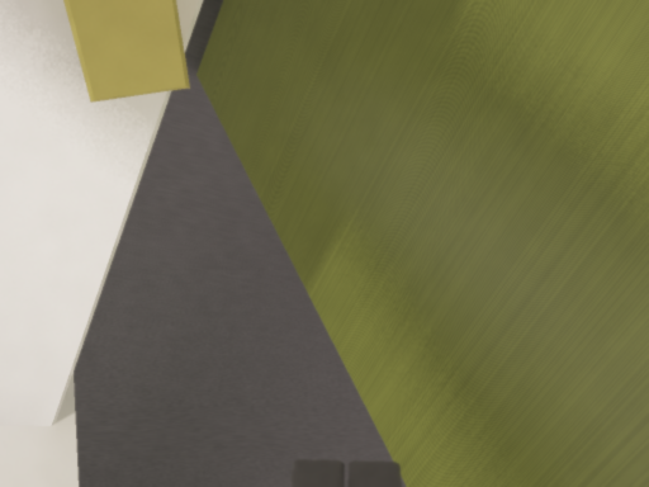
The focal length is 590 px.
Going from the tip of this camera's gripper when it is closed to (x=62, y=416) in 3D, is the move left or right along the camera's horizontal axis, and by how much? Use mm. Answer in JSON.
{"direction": "left", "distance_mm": 143}

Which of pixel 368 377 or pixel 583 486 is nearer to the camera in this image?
pixel 583 486

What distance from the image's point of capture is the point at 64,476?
288 millimetres

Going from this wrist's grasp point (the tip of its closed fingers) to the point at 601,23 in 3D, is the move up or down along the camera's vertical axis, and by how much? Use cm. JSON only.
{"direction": "up", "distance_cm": 16.7}

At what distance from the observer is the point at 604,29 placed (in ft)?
1.12

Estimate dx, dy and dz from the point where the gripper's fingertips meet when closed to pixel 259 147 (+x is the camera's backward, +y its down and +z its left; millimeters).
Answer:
(-622, -156, 83)

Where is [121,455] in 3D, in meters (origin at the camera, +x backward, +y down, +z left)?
(-1.487, 0.531, 0.509)

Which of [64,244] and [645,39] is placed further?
[645,39]

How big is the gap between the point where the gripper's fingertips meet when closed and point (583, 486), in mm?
255

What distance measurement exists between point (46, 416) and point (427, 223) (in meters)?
0.28

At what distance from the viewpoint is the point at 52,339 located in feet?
0.91

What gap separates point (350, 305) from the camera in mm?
507

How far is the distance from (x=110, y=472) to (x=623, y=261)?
1502 mm

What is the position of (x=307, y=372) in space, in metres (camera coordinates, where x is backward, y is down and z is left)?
(-1.552, 0.336, 0.045)

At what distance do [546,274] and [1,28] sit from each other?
294 mm

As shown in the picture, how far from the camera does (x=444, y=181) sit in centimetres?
43.4

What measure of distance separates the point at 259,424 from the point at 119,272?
2.160 feet

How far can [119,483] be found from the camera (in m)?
1.55

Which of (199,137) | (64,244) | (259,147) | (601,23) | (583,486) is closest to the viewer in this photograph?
(64,244)

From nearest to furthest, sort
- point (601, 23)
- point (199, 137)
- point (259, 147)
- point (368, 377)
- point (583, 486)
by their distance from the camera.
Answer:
point (583, 486) → point (601, 23) → point (368, 377) → point (259, 147) → point (199, 137)

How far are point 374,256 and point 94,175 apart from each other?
289mm

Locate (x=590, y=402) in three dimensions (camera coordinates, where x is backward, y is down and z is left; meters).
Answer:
(-0.311, 0.083, -0.139)

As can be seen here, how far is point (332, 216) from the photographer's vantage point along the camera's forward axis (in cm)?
55.6

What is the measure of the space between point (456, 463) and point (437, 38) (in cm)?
31.5

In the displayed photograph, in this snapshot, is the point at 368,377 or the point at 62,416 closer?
the point at 62,416

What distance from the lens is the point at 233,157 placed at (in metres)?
1.11

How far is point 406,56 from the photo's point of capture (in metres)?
0.50
